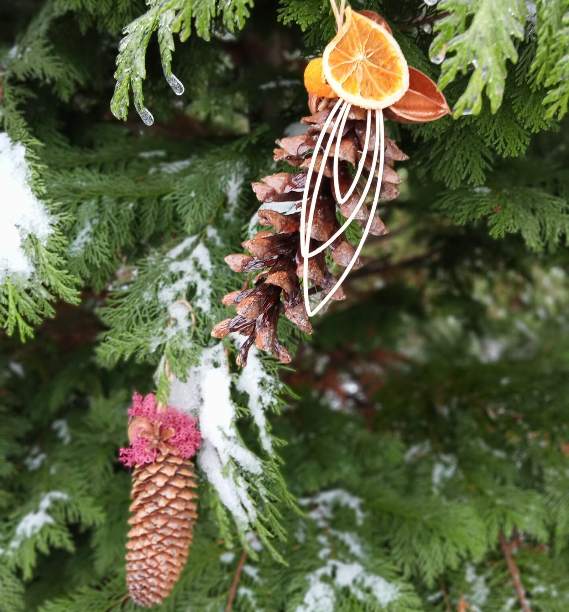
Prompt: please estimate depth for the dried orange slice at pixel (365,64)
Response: 37.7 centimetres

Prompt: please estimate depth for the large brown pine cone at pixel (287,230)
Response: 39.0 centimetres

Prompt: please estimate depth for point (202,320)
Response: 45.9 centimetres

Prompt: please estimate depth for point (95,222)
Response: 49.7 centimetres

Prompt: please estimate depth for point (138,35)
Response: 39.6 centimetres

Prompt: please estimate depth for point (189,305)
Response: 45.9 centimetres

